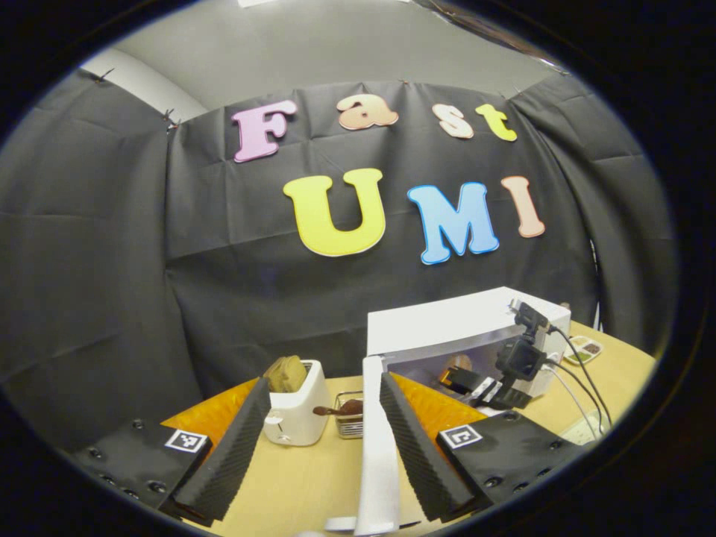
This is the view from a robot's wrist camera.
Query: Find the distance between the surface at column 476, row 152 and the camera. (Unit: centimetres)
Result: Around 87 centimetres.
Query: Which lies at a shorter distance from the camera: the surface at column 233, row 375 or the surface at column 377, row 155?
Result: The surface at column 233, row 375.
Query: Camera distance of the surface at column 127, row 207? (Unit: centimetres)
Result: Around 49 centimetres.
Query: Is the surface at column 294, row 376 more remote from the camera than the surface at column 404, row 133? Write 1 for yes and 0 for no.
Result: 0
Query: What distance separates the surface at column 167, row 366 from the camera? (Unit: centimetres)
Result: Around 52 centimetres.
Query: So how far is the surface at column 233, row 375 from the surface at column 127, row 207? (Unit: centimetres)
Result: Around 78 centimetres.
